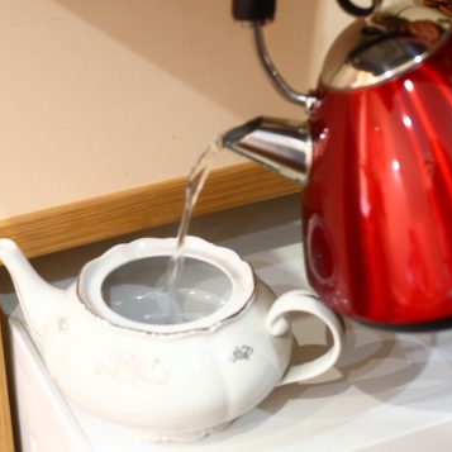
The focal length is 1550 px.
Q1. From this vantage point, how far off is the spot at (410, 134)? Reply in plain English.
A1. The spot at (410, 134) sits about 93.2 cm away.

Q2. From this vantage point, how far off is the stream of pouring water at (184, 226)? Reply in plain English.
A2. The stream of pouring water at (184, 226) sits about 109.7 cm away.

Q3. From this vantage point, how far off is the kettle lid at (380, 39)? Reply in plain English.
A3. The kettle lid at (380, 39) sits about 95.7 cm away.

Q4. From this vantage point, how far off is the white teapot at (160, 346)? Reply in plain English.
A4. The white teapot at (160, 346) sits about 107.2 cm away.

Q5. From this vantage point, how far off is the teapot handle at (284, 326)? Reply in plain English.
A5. The teapot handle at (284, 326) sits about 110.7 cm away.

